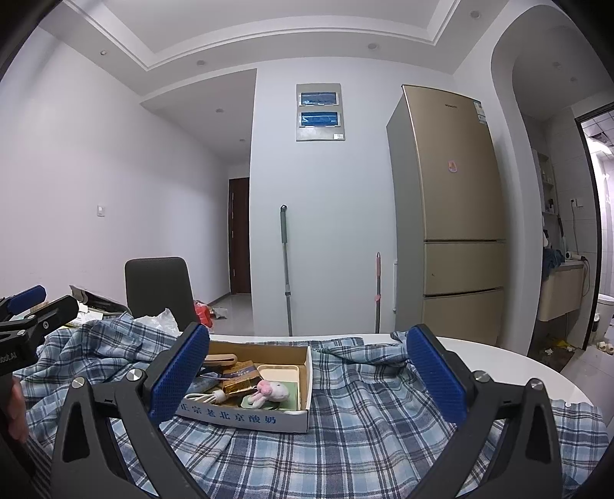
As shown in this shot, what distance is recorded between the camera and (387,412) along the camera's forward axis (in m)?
0.250

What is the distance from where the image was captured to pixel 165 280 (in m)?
1.017

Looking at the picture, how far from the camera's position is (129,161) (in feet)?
5.308

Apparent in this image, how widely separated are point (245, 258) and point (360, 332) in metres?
3.135

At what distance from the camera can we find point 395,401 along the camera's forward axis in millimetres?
271

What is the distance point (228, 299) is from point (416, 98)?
385.6 centimetres

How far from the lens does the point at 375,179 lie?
1427 millimetres

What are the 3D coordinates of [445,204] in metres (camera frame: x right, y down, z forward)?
(0.640, -0.236, 0.925)

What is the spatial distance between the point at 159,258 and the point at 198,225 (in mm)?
2322

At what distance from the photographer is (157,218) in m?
2.174

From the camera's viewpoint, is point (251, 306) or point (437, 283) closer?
point (437, 283)

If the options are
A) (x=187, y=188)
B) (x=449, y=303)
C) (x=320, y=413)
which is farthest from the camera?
(x=187, y=188)

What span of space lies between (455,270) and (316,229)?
860mm

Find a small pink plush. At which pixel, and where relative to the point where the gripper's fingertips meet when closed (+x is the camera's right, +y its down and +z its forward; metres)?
(270, 391), offset (-0.043, 0.124, 0.116)

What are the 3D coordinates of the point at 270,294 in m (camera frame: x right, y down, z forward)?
(-0.228, 0.249, 1.503)

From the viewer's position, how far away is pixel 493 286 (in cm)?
92.3

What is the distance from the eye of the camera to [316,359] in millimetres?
416

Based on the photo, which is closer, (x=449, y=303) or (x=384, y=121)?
(x=449, y=303)
